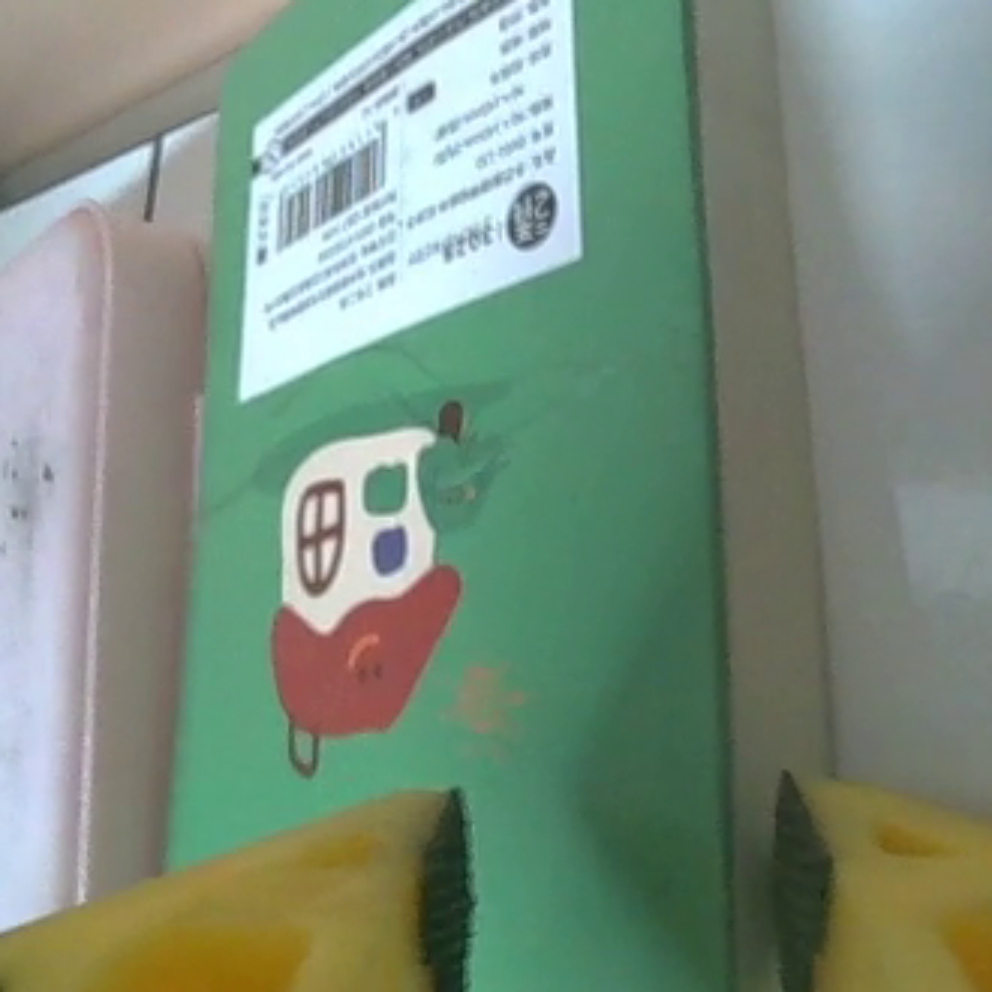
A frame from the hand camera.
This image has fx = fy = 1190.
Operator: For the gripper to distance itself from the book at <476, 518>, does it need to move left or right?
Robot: Right.
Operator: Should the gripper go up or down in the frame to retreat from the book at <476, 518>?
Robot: Down.
